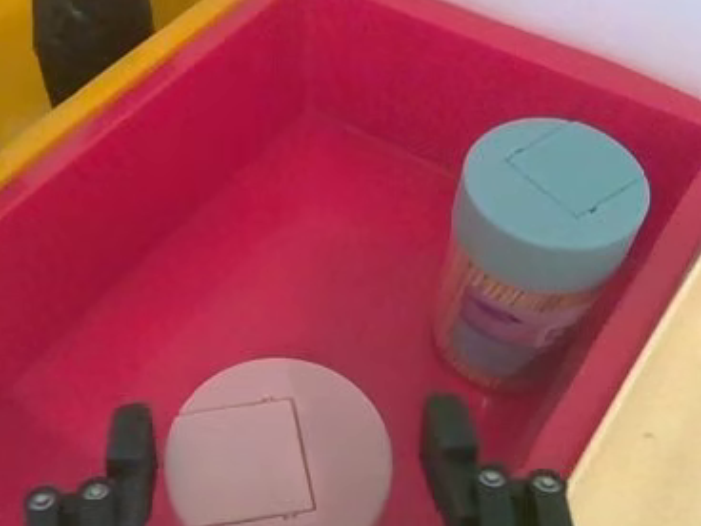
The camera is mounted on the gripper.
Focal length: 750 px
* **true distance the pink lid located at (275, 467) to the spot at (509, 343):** 9.9 centimetres
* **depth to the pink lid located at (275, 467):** 16.0 centimetres
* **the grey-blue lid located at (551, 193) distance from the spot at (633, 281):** 3.1 centimetres
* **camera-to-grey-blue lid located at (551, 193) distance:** 20.5 centimetres
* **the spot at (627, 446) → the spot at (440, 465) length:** 11.7 centimetres
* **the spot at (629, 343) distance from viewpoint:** 19.3 centimetres
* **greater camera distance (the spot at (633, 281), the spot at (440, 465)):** the spot at (633, 281)
